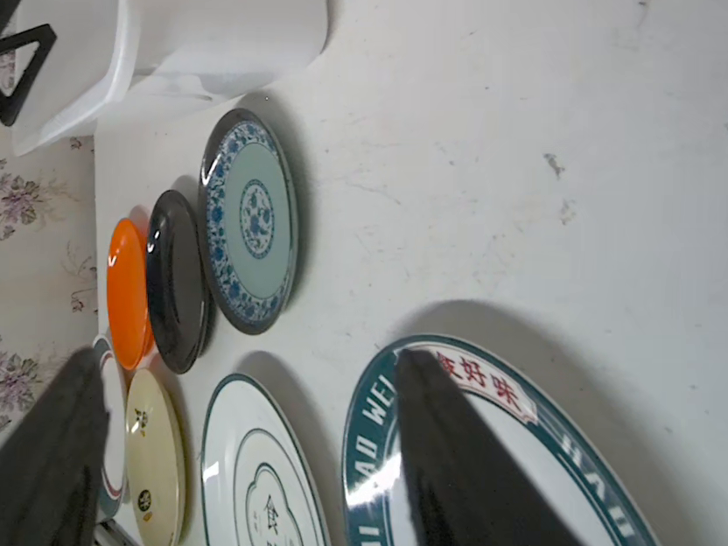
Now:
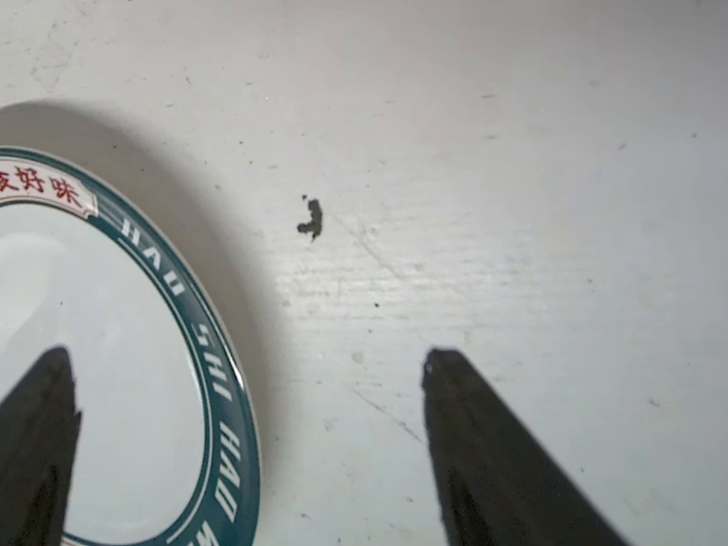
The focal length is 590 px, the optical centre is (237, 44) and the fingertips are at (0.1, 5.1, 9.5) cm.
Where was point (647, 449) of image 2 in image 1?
out of view
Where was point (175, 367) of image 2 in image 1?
out of view
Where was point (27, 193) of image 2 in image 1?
[470, 384]
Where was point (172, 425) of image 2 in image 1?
out of view
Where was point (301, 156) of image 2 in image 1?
out of view
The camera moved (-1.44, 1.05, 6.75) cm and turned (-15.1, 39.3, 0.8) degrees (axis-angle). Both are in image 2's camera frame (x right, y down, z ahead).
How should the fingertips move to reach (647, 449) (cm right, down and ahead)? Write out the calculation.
In image 1: out of view, so can't triangulate
Depth by eye ≈ 15.9 cm
Right of the camera ≈ 11.1 cm
Down from the camera ≈ 10.2 cm
From the fingertips = (right, down, depth) - fingertips = (11.1, 10.2, 15.9) - (0.1, 5.1, 9.5) = (11.0, 5.1, 6.4) cm
Between the fingers? no
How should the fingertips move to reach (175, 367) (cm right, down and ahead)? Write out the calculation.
In image 1: out of view, so can't triangulate
Depth by eye ≈ 21.8 cm
Right of the camera ≈ -2.3 cm
Down from the camera ≈ 11.2 cm
From the fingertips = (right, down, depth) - fingertips = (-2.3, 11.2, 21.8) - (0.1, 5.1, 9.5) = (-2.4, 6.1, 12.3) cm
Between the fingers? no
